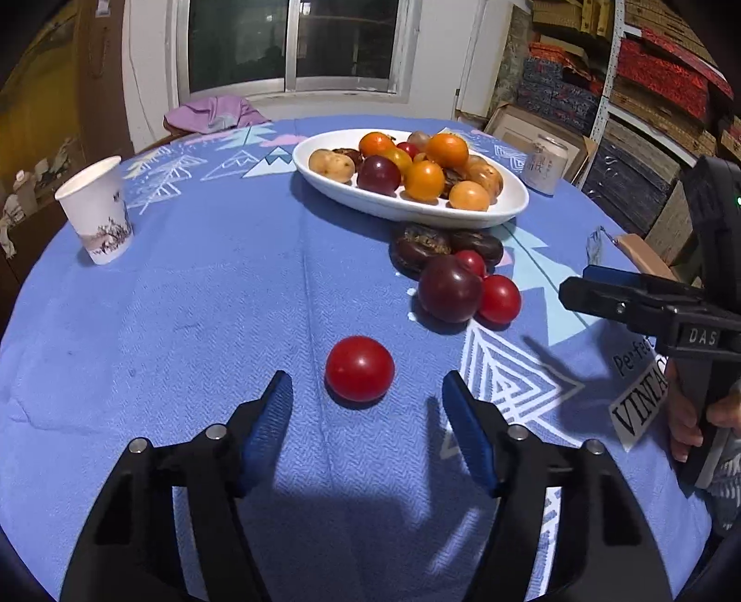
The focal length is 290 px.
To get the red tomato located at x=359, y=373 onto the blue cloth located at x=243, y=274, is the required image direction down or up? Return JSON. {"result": "up"}
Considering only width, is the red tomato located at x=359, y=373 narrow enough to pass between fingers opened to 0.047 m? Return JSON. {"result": true}
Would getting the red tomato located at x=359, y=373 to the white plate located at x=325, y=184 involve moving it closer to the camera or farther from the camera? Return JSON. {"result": "farther"}
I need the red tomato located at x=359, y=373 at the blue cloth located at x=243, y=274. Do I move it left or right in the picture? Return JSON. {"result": "left"}
